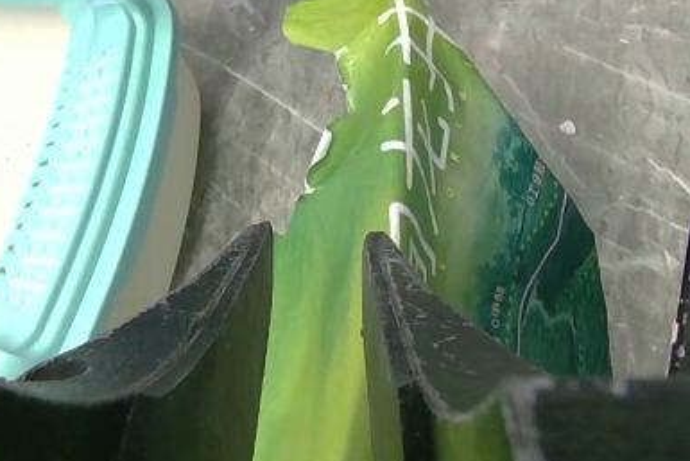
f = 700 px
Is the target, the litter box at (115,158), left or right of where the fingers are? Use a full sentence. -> The lateral correction needed for the litter box at (115,158) is to the left.
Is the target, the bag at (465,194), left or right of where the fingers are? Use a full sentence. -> The lateral correction needed for the bag at (465,194) is to the right.
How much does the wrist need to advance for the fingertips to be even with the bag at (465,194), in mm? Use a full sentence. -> Looking down the gripper's axis, the fingertips are behind the bag at (465,194) by 65 mm.
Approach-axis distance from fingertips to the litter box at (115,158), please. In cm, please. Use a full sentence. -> The fingertips would draw level with the litter box at (115,158) after a forward move of 16.5 cm.
